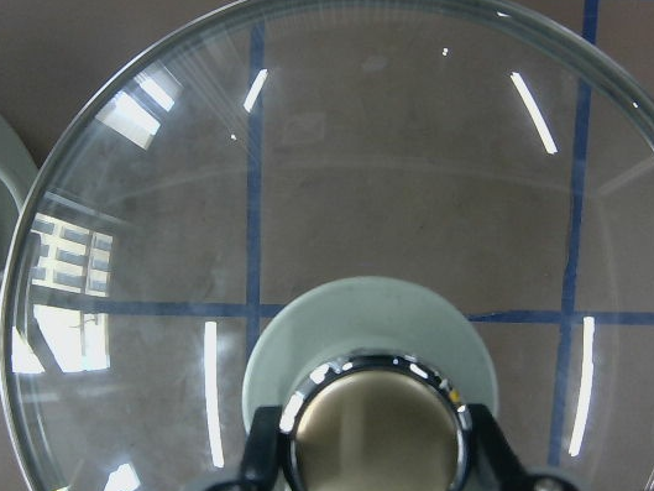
### farther from camera: pixel (348, 461) than pixel (203, 393)?
[A] Yes
[B] No
[B]

### How far is pixel (420, 25) from where the picture was taken?
[A] 37 centimeters
[B] 73 centimeters
[C] 19 centimeters
[C]

### Estimate depth: pixel (437, 349).
[A] 25 centimeters
[B] 16 centimeters
[C] 6 centimeters
[D] 10 centimeters
[B]

### Where along the depth axis is pixel (327, 309), counting from the camera?
[A] 15 centimeters
[B] 4 centimeters
[C] 8 centimeters
[A]

### Depth reading at pixel (20, 128)?
[A] 40 centimeters
[B] 24 centimeters
[A]

